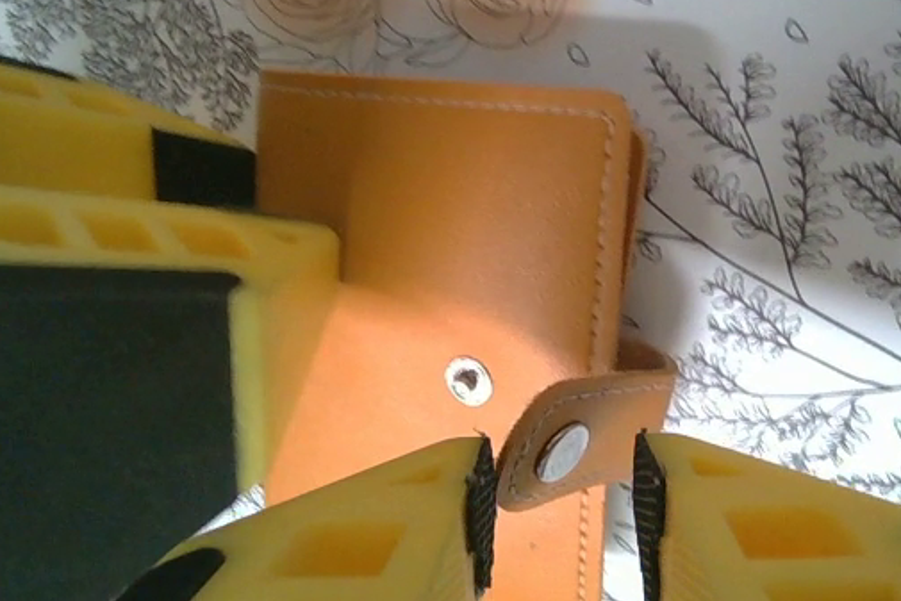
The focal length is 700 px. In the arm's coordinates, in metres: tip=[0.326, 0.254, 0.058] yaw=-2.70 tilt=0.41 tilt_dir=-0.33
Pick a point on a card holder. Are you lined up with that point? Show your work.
Card holder: at (445, 220)
Going straight down, the gripper lands at: (582, 435)
Gap right in the image ≈ -0.028 m
Gap up in the image ≈ 0.029 m
Image right, in the arm's axes = (cos(yaw), sin(yaw)) = (cos(-2.70), sin(-2.70)) = (-0.904, -0.427)
Image up, in the arm's axes = (-sin(yaw), cos(yaw)) = (0.427, -0.904)
Move = gap right × image right + gap up × image up = -0.028 × (-0.904, -0.427) + 0.029 × (0.427, -0.904) = (0.038, -0.014) m
Target = tip + move = (0.326, 0.254) + (0.038, -0.014) = (0.364, 0.240) m
Distance to move = √(0.038² + (-0.014)²) = 0.040 m
Lined up (within 0.02 m)? 0.040 ≥ 0.02, so no
